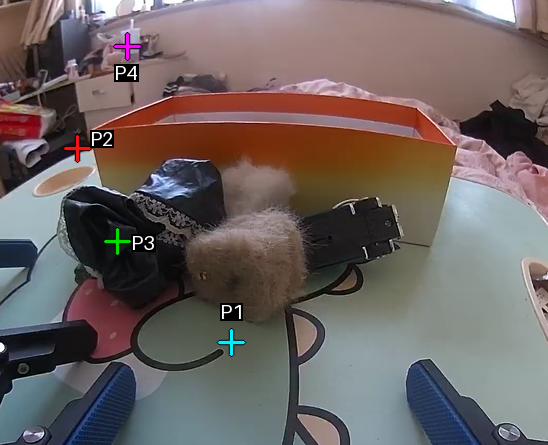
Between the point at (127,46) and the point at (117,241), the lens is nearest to the point at (117,241).
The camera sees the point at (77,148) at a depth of 141.2 centimeters.
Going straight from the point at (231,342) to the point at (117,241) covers 6.8 centimeters.
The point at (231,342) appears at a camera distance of 13.1 centimeters.
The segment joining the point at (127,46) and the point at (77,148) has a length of 58.1 centimeters.
